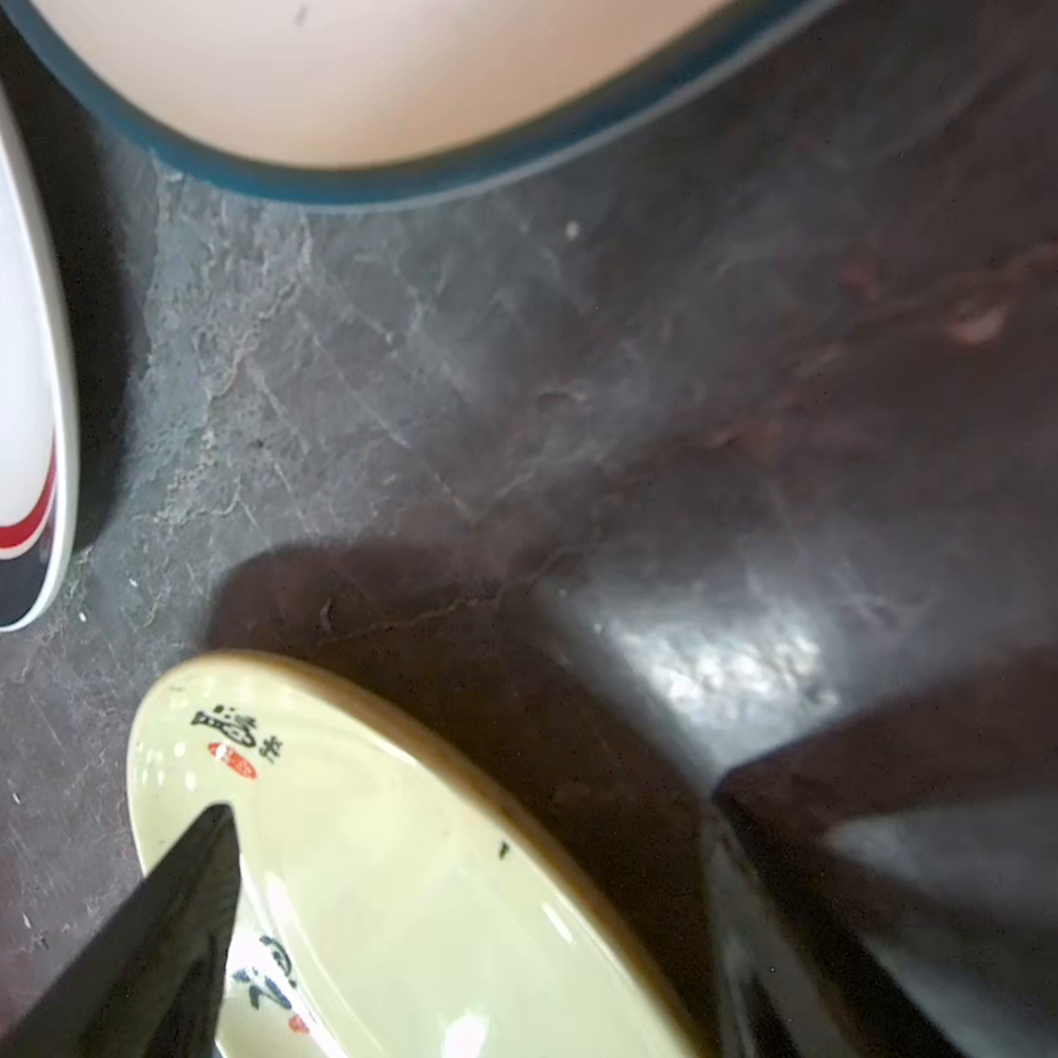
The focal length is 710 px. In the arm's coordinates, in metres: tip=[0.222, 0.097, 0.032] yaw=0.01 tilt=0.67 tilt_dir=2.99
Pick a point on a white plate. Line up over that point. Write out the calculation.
White plate: at (433, 961)
Spot straight below the gripper: (538, 749)
Gap right in the picture ≈ -0.011 m
Gap up in the picture ≈ -0.042 m
Picture right, in the arm's axes = (cos(yaw), sin(yaw)) = (cos(0.01), sin(0.01)) = (1.000, 0.010)
Picture up, in the arm's axes = (-sin(yaw), cos(yaw)) = (-0.010, 1.000)
Move = gap right × picture right + gap up × picture up = -0.011 × (1.000, 0.010) + (-0.042) × (-0.010, 1.000) = (-0.011, -0.042) m
New position = tip + move = (0.222, 0.097) + (-0.011, -0.042) = (0.211, 0.055) m
Distance to move = √((-0.011)² + (-0.042)²) = 0.043 m
Lined up before the move (within 0.02 m)? 0.043 ≥ 0.02, so no
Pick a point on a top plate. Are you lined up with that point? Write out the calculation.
Top plate: at (362, 19)
Spot straight below the gripper: (538, 749)
Gap right in the picture ≈ -0.022 m
Gap up in the picture ≈ 0.095 m
Picture right, in the arm's axes = (cos(yaw), sin(yaw)) = (cos(0.01), sin(0.01)) = (1.000, 0.010)
Picture up, in the arm's axes = (-sin(yaw), cos(yaw)) = (-0.010, 1.000)
Move = gap right × picture right + gap up × picture up = -0.022 × (1.000, 0.010) + 0.095 × (-0.010, 1.000) = (-0.023, 0.095) m
New position = tip + move = (0.222, 0.097) + (-0.023, 0.095) = (0.199, 0.192) m
Distance to move = √((-0.023)² + 0.095²) = 0.098 m
Lined up (within 0.02 m)? 0.098 ≥ 0.02, so no
